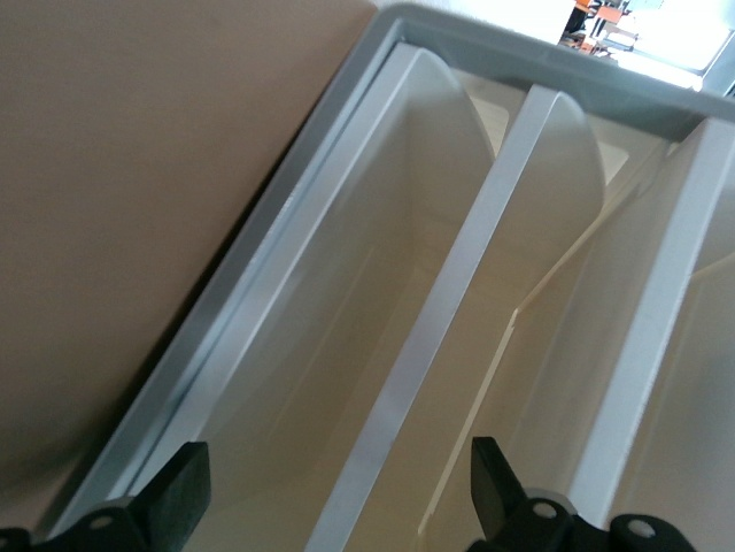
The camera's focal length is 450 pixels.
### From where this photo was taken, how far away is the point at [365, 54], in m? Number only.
0.195

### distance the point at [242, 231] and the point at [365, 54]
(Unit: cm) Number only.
9.5

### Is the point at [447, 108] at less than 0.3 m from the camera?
Yes

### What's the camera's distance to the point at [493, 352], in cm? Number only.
42.9

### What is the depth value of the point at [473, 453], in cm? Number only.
14.2

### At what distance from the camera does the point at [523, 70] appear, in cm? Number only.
19.4

